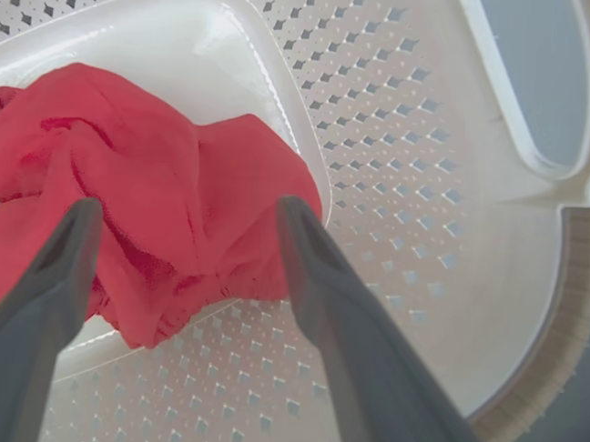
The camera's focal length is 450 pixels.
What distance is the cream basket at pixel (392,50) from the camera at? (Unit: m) 0.213
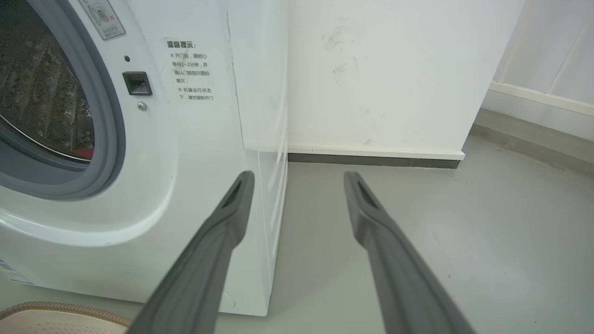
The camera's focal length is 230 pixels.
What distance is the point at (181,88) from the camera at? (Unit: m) 0.194
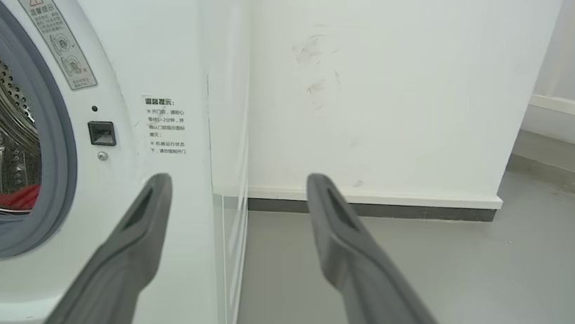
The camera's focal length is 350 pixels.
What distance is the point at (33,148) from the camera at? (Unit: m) 0.659
